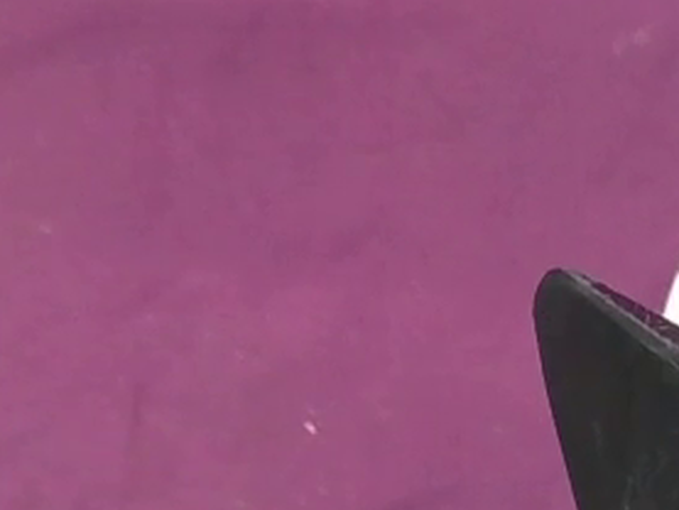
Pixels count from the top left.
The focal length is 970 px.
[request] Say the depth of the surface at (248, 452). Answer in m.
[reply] It's roughly 0.381 meters from the lens.
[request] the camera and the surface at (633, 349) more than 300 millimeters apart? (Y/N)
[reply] N
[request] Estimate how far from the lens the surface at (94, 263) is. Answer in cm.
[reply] The camera is 35.1 centimeters from the surface at (94, 263).
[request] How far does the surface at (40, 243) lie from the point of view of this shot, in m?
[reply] Maybe 0.349 meters.
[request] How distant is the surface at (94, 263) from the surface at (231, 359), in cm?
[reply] About 6.2 centimeters apart.
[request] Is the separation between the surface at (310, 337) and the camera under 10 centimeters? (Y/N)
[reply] N
